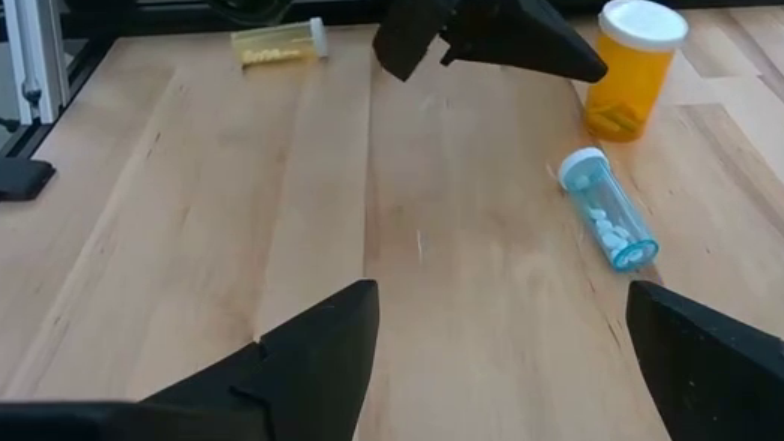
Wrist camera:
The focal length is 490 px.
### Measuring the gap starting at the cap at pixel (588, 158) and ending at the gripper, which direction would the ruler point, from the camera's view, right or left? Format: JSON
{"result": "left"}

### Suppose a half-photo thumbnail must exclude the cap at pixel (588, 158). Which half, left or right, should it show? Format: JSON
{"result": "left"}

